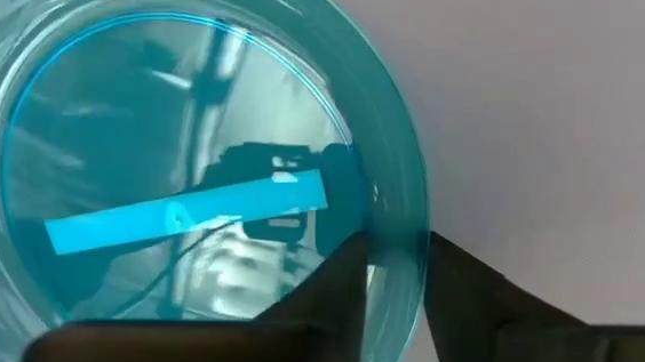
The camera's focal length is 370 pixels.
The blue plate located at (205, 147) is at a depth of 4 inches.
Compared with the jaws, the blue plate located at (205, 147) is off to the left.
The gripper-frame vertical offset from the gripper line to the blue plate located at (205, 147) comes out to 1 inch up.
